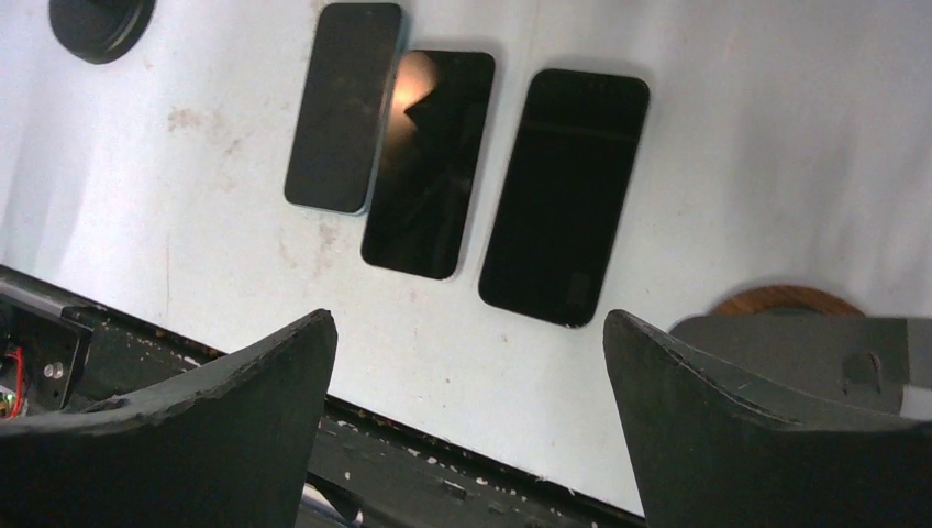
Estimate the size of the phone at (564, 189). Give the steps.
Physical size: about 14.9 cm
Opposite edges: (532, 316), (594, 73)
Size in the image = sqrt((594 - 532)^2 + (316 - 73)^2) = 251 px
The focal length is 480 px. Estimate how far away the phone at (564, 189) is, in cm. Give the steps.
Depth = focal length * physical size / size in the image = 480 * 14.9 / 251 = 28.5 cm
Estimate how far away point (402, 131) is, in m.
0.31
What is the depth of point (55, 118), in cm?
42.7
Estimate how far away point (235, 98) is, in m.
0.37
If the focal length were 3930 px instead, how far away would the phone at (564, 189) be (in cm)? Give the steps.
Depth = focal length * physical size / size in the image = 3930 * 14.9 / 251 = 233.3 cm
